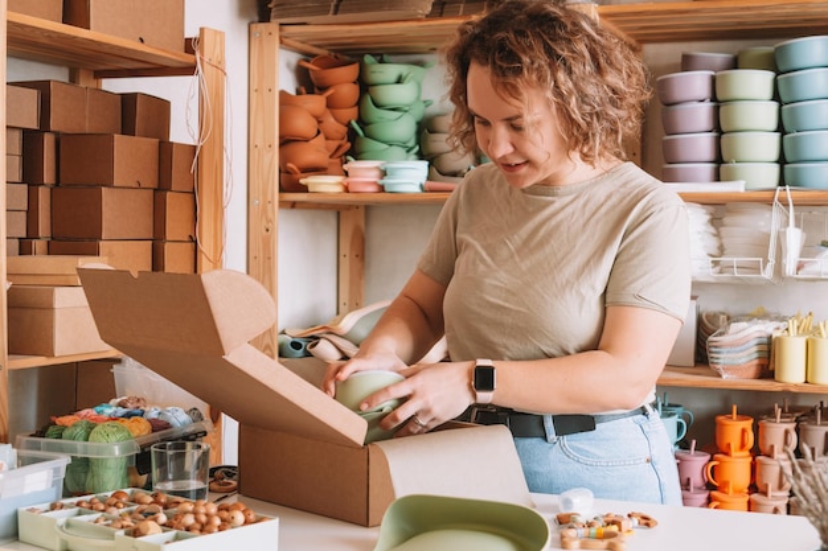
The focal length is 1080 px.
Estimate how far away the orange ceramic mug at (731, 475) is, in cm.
265.4
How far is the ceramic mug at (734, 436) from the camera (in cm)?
268.2
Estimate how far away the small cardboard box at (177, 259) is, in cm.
231.8
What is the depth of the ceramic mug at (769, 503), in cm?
260.9
